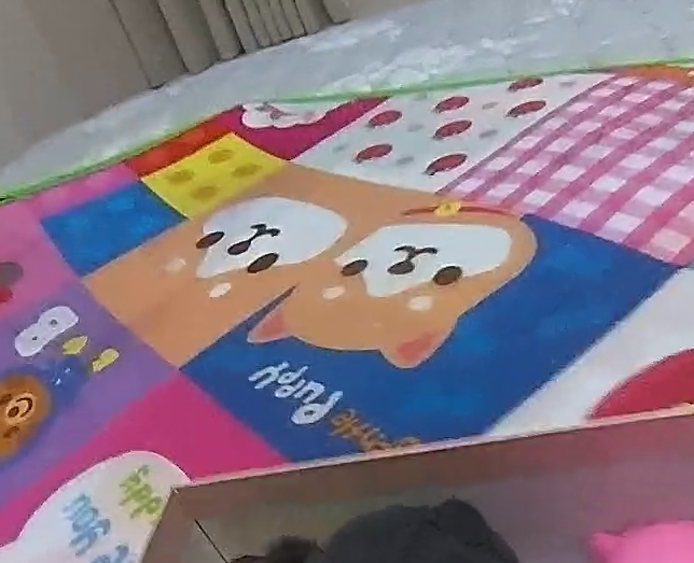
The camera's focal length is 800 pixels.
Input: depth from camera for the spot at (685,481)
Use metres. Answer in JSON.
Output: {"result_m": 0.203}
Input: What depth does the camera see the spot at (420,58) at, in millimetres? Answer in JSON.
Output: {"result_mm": 831}
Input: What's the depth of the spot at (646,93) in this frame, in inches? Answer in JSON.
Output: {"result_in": 21.4}
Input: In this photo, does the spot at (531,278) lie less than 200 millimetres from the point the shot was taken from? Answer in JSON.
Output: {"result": false}
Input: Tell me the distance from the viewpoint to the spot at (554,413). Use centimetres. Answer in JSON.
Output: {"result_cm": 31.5}
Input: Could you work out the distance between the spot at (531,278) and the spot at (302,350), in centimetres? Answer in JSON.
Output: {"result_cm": 12.3}
